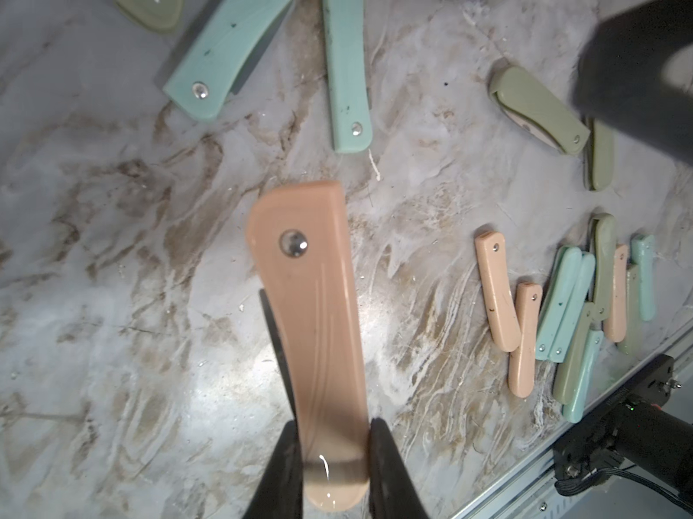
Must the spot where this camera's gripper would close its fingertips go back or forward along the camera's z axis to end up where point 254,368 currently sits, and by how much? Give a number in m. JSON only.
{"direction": "forward", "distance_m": 0.077}

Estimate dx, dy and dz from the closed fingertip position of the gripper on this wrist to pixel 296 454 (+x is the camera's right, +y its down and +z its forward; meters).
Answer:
(-0.010, -0.004, -0.017)

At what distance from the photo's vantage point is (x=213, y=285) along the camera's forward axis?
15.4 cm

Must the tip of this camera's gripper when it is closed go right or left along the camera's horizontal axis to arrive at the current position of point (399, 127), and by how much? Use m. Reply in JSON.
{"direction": "right", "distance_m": 0.035}

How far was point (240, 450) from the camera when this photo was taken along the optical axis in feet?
0.578

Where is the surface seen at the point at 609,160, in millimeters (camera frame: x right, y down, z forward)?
(213, -75, 248)

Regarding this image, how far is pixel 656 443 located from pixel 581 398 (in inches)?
3.59

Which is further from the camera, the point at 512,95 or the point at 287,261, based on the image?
the point at 512,95

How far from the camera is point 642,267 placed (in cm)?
30.3

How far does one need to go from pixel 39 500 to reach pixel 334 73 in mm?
253

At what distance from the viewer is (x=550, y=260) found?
0.259 meters

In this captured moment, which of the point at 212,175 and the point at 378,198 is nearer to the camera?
the point at 212,175

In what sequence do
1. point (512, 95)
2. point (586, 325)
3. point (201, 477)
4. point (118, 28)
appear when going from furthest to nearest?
point (586, 325)
point (512, 95)
point (201, 477)
point (118, 28)

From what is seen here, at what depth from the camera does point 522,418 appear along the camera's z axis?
0.941 feet

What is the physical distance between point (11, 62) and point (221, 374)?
0.510ft

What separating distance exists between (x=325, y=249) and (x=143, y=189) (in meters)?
0.121

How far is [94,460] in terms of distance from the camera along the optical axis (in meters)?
0.145

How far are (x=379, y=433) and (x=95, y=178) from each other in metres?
0.152

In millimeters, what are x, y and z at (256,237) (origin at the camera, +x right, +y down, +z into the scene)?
(-19, -4, 60)

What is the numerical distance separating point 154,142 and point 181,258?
0.052m

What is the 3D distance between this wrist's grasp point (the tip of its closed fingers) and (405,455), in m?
0.177

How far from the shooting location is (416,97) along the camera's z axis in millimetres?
181

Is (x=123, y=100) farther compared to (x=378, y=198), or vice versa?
(x=378, y=198)

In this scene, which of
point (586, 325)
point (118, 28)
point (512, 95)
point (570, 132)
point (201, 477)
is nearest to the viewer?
point (118, 28)

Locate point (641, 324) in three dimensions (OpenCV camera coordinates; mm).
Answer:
(328, 68, 336)

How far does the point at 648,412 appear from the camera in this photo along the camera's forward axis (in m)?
0.325

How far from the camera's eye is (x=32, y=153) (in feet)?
0.384
